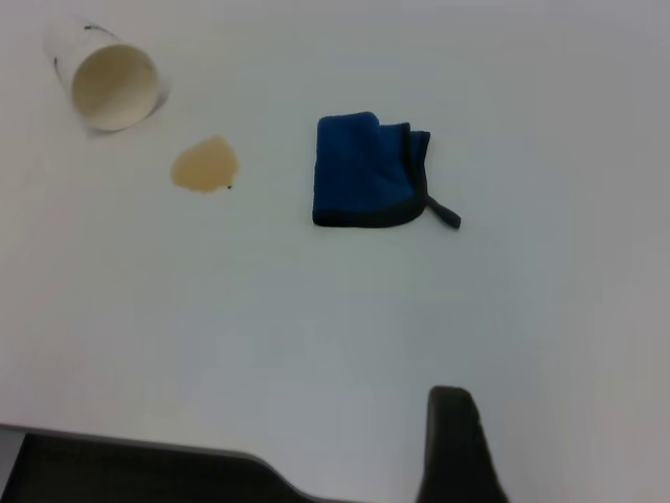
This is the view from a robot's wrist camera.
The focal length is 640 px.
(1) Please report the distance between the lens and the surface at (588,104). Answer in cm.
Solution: 64.5 cm
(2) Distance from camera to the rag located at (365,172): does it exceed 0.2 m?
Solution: Yes
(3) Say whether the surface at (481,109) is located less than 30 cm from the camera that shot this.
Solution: No
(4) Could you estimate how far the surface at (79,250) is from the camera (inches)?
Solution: 22.2 in
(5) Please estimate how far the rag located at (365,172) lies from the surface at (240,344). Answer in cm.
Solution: 19.8 cm
